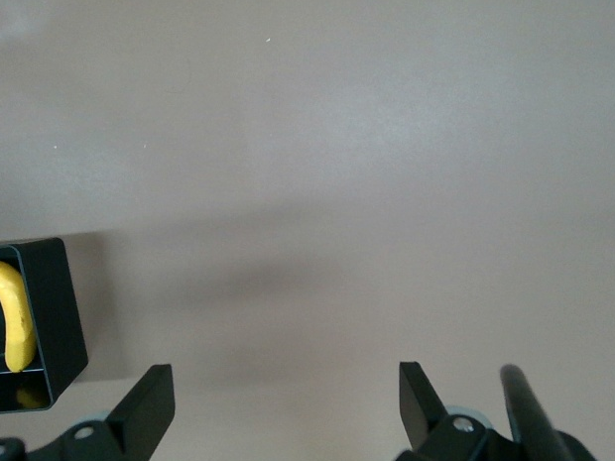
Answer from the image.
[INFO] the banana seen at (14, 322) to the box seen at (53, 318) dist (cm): 4.7
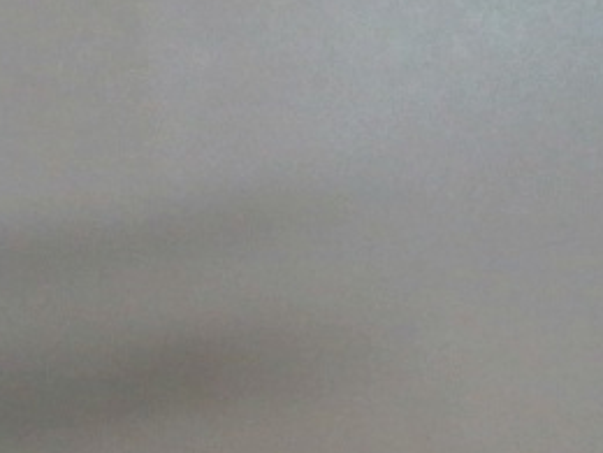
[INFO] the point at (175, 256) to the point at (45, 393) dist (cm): 13.0
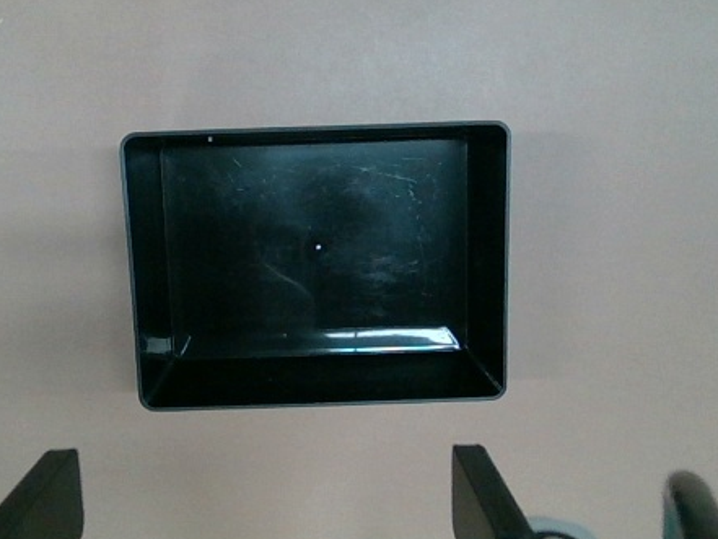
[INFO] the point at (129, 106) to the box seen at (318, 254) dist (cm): 23.3
